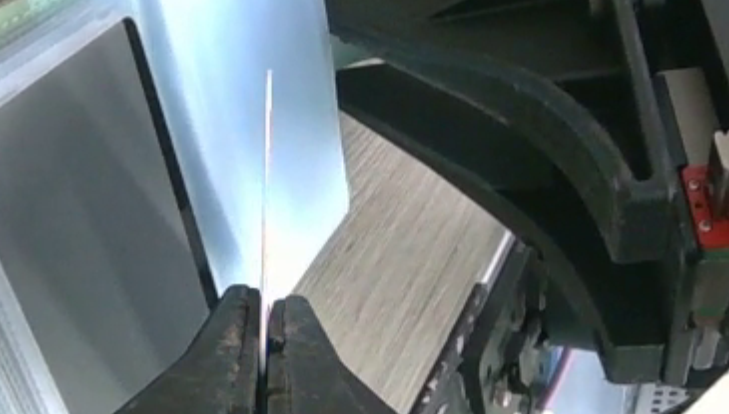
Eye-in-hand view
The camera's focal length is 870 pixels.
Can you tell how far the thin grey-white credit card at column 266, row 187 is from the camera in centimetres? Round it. 21
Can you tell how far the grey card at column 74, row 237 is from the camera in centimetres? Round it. 15
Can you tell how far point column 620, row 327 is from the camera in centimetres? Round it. 21
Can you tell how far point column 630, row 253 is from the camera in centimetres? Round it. 17
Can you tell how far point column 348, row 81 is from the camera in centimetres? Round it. 26
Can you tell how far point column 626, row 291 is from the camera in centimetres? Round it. 21
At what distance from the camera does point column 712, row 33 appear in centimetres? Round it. 18
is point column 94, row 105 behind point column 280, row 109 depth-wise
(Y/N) N
